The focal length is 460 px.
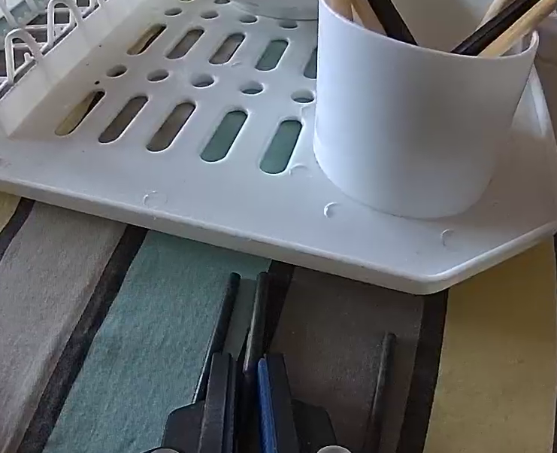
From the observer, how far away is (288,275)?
147 mm

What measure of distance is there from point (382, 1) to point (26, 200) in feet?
0.49

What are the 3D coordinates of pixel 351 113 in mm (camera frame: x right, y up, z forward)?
(21, 33, 130)

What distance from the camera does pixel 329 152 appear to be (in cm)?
15.2

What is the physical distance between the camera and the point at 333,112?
139 mm

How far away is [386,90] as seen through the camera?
116 mm

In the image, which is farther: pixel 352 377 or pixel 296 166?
pixel 296 166

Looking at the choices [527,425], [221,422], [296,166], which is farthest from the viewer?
[296,166]

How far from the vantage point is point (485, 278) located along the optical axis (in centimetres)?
14.9

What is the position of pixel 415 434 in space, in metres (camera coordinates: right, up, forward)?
(0.040, -0.058, 0.118)

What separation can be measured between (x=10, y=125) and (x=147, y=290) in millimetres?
104

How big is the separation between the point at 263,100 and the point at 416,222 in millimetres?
85

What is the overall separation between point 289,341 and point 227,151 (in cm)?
7.5

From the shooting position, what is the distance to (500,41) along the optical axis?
0.395ft

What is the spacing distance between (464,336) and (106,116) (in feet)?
0.53

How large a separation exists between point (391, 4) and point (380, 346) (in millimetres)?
109

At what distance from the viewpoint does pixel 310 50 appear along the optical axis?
0.711ft

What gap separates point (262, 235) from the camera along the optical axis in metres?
0.14

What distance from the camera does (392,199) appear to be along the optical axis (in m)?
0.14

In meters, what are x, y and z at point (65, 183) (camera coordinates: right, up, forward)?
(-0.075, 0.016, 0.153)

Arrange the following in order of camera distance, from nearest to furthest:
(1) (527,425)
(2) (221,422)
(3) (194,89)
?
(2) (221,422)
(1) (527,425)
(3) (194,89)

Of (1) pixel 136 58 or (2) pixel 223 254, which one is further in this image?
(1) pixel 136 58
